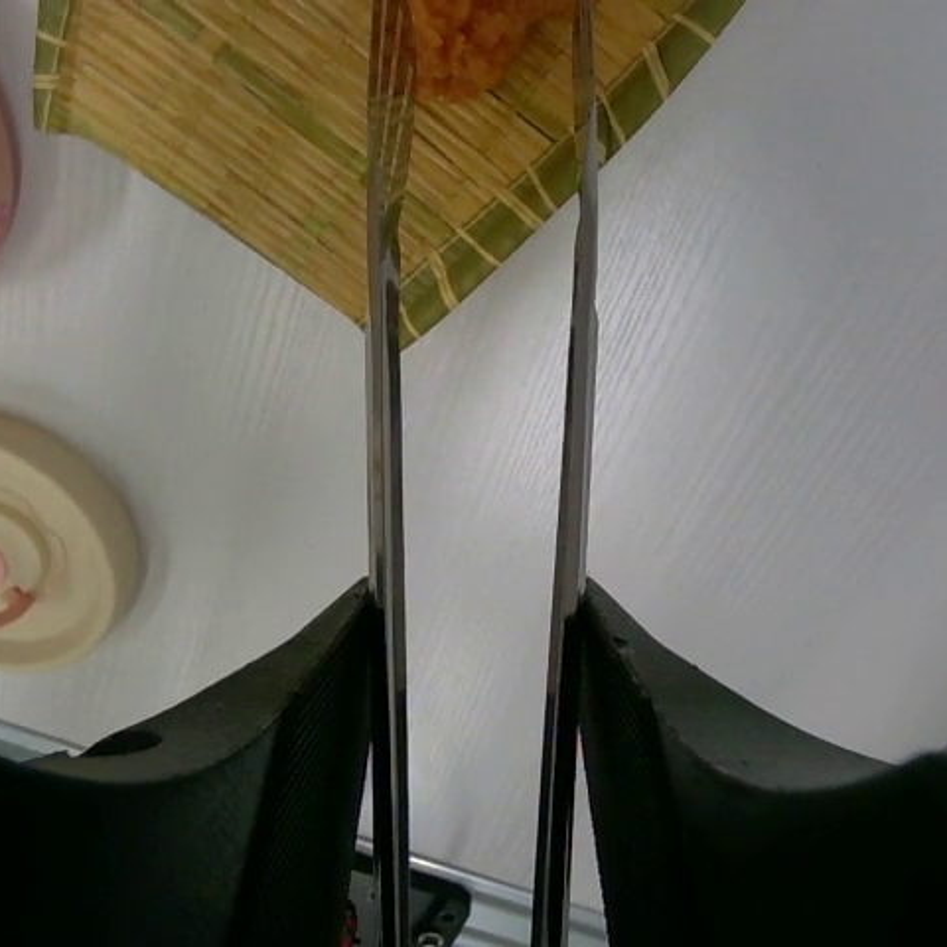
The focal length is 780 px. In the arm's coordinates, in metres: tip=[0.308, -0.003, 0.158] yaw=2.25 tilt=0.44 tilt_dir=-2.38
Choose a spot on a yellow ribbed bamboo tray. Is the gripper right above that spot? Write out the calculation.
Yellow ribbed bamboo tray: pixel (231, 99)
Spot straight below the gripper: (495, 367)
Error right in the picture ≈ -0.078 m
Error up in the picture ≈ 0.087 m
Picture right, in the arm's axes = (cos(yaw), sin(yaw)) = (cos(2.25), sin(2.25)) = (-0.628, 0.778)
Picture up, in the arm's axes = (-sin(yaw), cos(yaw)) = (-0.778, -0.628)
Move = error right * picture right + error up * picture up = -0.078 * (-0.628, 0.778) + 0.087 * (-0.778, -0.628) = (-0.019, -0.115) m
Goal = tip + move = (0.308, -0.003) + (-0.019, -0.115) = (0.289, -0.118) m
Distance to move = sqrt((-0.019)^2 + (-0.115)^2) = 0.117 m
Lined up (within 0.02 m)? 0.117 >= 0.02, so no
